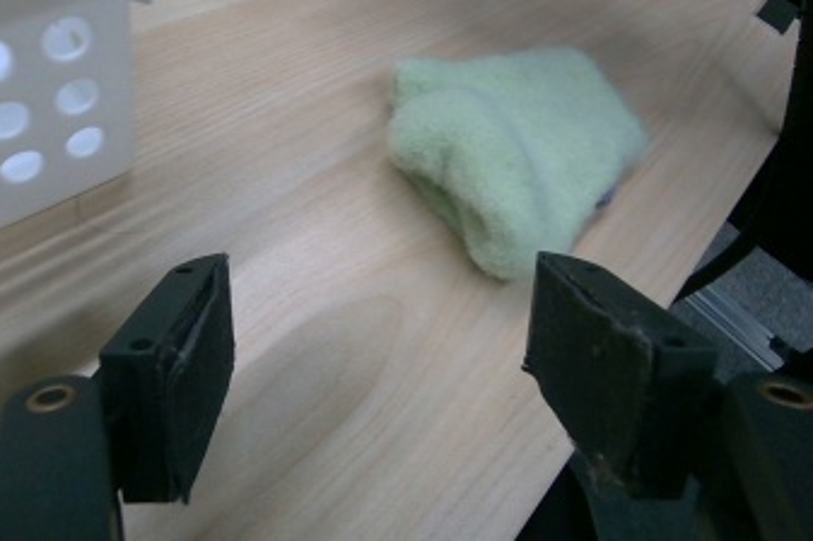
1. How wide is the green fabric at (x=517, y=136) from the gripper's point of view?
Roughly 7.3 cm
